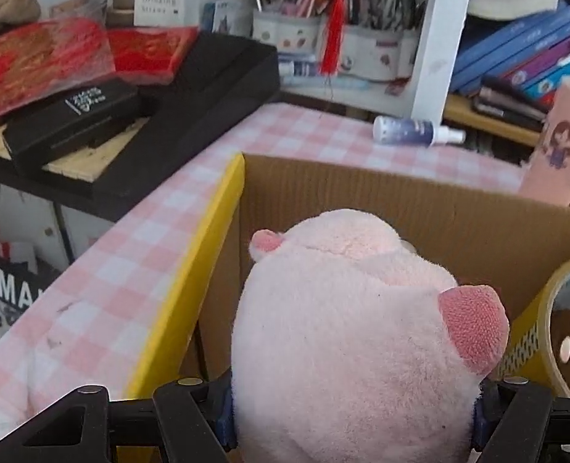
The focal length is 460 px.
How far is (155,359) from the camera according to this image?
0.482 feet

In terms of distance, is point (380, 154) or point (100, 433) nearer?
point (100, 433)

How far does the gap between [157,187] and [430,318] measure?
0.39m

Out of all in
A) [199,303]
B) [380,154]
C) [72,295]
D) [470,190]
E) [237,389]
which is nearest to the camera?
[237,389]

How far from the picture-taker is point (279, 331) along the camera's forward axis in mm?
104

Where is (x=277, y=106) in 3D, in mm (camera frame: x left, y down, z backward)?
(13, -172, -620)

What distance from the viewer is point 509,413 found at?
77mm

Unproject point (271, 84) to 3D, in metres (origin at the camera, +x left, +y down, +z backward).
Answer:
(0.023, -0.210, -0.641)

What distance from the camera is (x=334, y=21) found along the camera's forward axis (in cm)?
54.1

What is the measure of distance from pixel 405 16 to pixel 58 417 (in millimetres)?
761

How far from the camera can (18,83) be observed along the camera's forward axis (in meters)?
0.55

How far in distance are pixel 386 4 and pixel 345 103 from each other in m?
0.22

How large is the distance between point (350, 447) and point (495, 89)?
0.59 m

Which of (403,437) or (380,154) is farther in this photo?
(380,154)

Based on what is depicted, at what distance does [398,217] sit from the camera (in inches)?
10.67

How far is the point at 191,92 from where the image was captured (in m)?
0.53

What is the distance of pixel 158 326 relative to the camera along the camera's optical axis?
155 mm

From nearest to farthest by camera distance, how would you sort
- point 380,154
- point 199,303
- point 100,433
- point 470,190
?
point 100,433 < point 199,303 < point 470,190 < point 380,154

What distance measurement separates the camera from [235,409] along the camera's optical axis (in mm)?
105

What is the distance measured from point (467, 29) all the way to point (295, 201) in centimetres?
47.1

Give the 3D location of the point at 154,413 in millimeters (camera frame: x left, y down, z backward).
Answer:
(29, 38, -89)

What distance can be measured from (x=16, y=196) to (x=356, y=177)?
113.2 centimetres

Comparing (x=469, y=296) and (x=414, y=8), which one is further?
(x=414, y=8)
